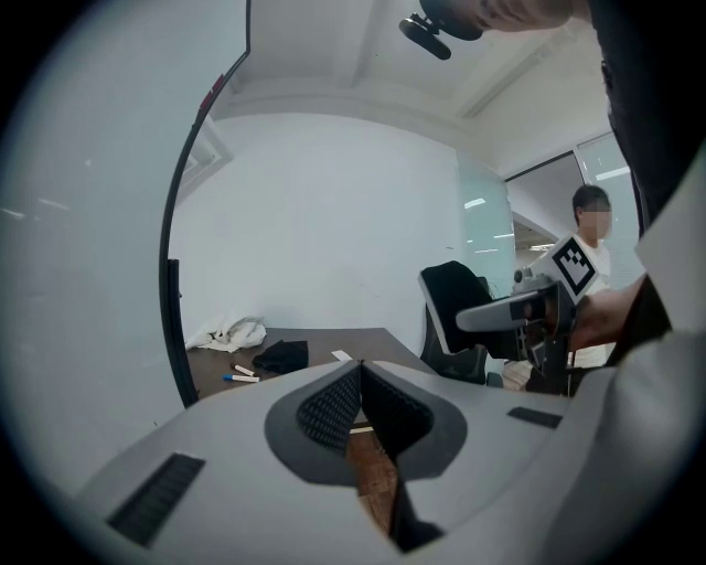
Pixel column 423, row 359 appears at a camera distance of 1.12 m.
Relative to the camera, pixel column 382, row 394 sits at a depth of 0.08 m.
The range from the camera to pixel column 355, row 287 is 1.18 m.
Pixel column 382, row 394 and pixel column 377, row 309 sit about 1.15 m from each other.
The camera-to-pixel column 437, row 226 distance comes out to 1.29 m.
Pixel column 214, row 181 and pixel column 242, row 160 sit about 0.27 m from each other.
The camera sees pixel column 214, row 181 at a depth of 0.96 m.
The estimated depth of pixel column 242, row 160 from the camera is 0.99 m.
